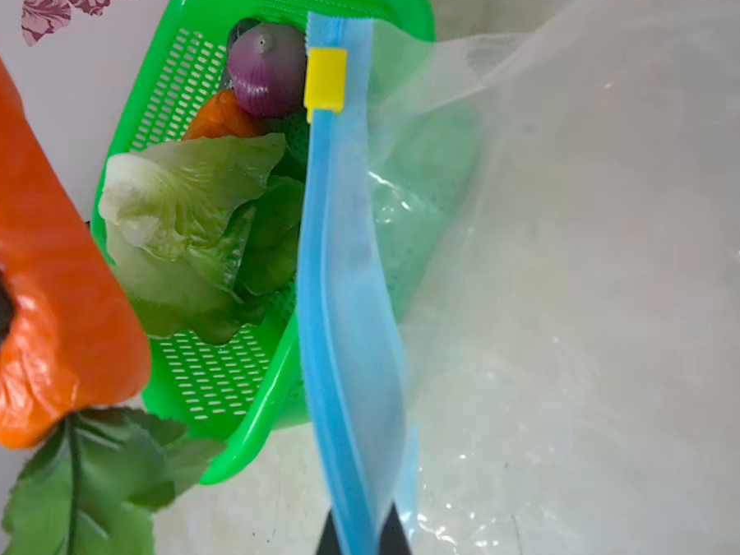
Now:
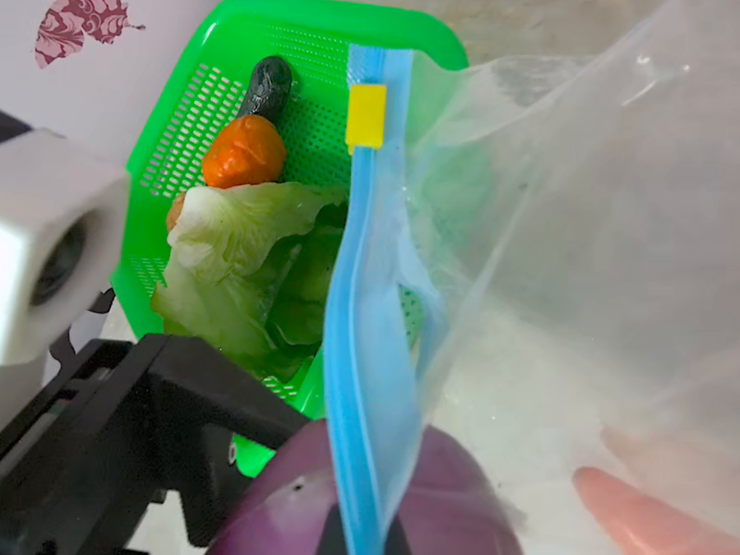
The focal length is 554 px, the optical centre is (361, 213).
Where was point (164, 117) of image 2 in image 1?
[148, 85]
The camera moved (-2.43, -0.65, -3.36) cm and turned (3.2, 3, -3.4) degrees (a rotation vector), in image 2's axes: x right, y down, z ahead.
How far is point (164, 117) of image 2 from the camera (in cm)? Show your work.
Match in image 1: (148, 85)
Lens distortion: small, but non-square pixels can throw off triangulation
Estimated depth ~ 54.7 cm
